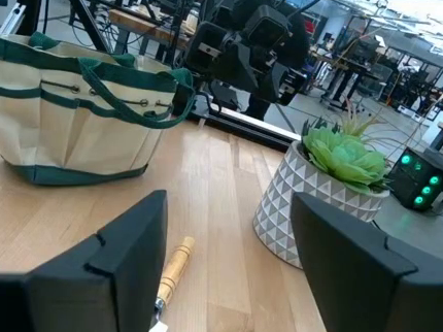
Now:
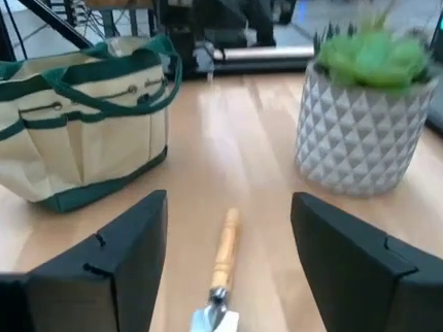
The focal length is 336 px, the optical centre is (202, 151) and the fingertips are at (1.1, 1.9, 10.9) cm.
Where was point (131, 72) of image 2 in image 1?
[147, 88]
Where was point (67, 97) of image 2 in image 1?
[90, 85]
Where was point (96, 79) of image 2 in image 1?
[118, 81]
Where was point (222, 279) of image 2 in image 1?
[164, 292]
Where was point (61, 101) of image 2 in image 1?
[80, 87]
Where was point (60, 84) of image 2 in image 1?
[90, 72]
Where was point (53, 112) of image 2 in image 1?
[69, 93]
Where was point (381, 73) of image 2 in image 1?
[348, 169]
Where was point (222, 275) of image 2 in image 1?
[165, 289]
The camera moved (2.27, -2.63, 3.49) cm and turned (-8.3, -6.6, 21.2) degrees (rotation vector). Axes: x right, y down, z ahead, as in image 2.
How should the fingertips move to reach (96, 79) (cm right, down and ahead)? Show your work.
Match in image 1: (118, 81)
Lens distortion: small
Corrected for the turn = (118, 81) rotated by (8.3, 6.6, -21.2) degrees = (127, 61)
Parallax in x = 127 − 96 = 31 px
Pixels from centre = 127 − 202 = -75 px
Depth = (focal length × move right − pixels from centre × move ahead) / parallax = (336 × 2.27 − (-75) × 3.49) / 31 = (762.72 − (-261.75)) / 31 = 1024.47 / 31 = 33.0 cm
Right of the camera = (x − centre x) × depth / focal length = (96 − 202) × 33.0 / 336 = -10.4 cm
Down from the camera = (y − centre y) × depth / focal length = (79 − 151) × 33.0 / 336 = -7.1 cm
Offset = (right, down, depth) − fingertips = (-10.4, -7.1, 33.0) − (1.1, 1.9, 10.9) = (-11.5, -9.0, 22.1) cm
Would closing now pinch that exact spot? no
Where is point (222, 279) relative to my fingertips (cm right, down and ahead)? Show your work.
Match in image 1: (164, 292)
Lens distortion: small
Corrected for the turn = (164, 292) rotated by (8.3, 6.6, -21.2) degrees = (245, 236)
Parallax in y = 236 − 279 = -43 px
Pixels from centre = 236 − 151 = 85 px
Depth = (focal length × move down − pixels from centre × move ahead) / parallax = (336 × (-2.63) − 85 × 3.49) / (-43) = (-883.68 − 296.65) / (-43) = -1180.33 / (-43) = 27.4 cm
Right of the camera = (x − centre x) × depth / focal length = (222 − 202) × 27.4 / 336 = 1.6 cm
Down from the camera = (y − centre y) × depth / focal length = (279 − 151) × 27.4 / 336 = 10.4 cm
Offset = (right, down, depth) − fingertips = (1.6, 10.4, 27.4) − (1.1, 1.9, 10.9) = (0.5, 8.5, 16.5) cm
Would closing now pinch that exact spot? no
